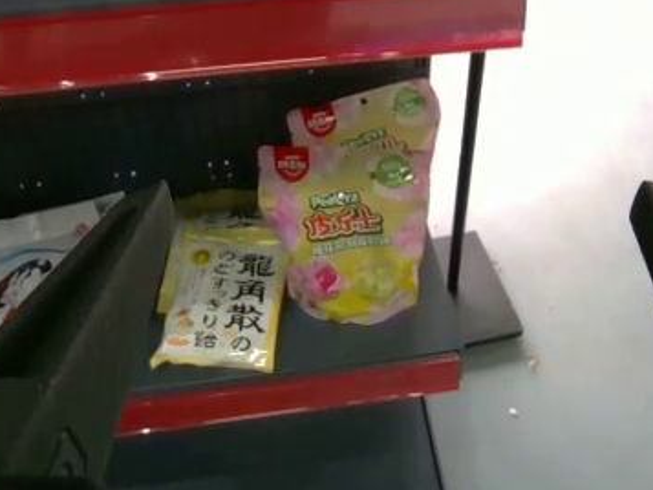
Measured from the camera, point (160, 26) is 0.331 m away.
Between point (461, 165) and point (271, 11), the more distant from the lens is point (461, 165).
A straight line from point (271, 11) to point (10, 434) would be 0.302 m long.
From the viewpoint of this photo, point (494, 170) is 1.565 m away.
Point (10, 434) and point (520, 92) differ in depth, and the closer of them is point (10, 434).
